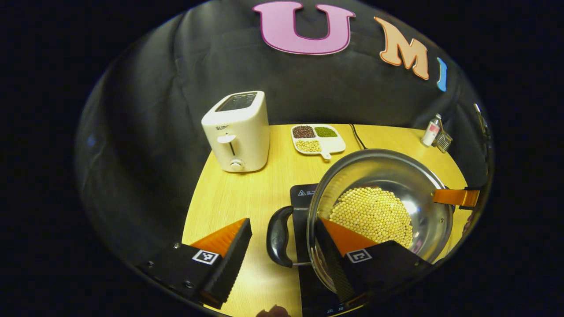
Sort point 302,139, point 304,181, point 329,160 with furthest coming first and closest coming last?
point 302,139 → point 329,160 → point 304,181

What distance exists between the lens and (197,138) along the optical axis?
0.442 meters

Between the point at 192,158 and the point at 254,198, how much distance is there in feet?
1.106

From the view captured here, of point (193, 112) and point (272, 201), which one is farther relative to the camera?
point (193, 112)

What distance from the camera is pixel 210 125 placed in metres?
0.226

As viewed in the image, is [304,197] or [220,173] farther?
[220,173]

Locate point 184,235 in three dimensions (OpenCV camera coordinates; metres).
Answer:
(-0.191, 0.165, 0.189)

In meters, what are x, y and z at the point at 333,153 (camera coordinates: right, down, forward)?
(0.144, -0.024, 0.378)

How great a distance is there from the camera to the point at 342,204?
0.186 m

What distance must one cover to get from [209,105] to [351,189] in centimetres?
48.4

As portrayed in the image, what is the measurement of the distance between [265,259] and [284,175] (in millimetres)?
211

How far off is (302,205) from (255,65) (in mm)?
427

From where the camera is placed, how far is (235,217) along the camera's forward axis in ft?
0.789

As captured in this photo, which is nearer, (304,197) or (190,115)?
(304,197)

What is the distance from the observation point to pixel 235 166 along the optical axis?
29.1cm

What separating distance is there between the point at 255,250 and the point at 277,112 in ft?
1.467

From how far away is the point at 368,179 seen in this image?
0.664 ft

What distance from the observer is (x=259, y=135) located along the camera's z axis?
0.896 feet

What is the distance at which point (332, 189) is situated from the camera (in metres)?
0.176

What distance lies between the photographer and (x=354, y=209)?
0.177m

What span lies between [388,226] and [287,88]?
0.466 meters

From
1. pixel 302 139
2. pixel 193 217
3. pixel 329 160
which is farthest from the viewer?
pixel 302 139

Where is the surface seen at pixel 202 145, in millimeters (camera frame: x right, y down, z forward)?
(-300, -67, 471)
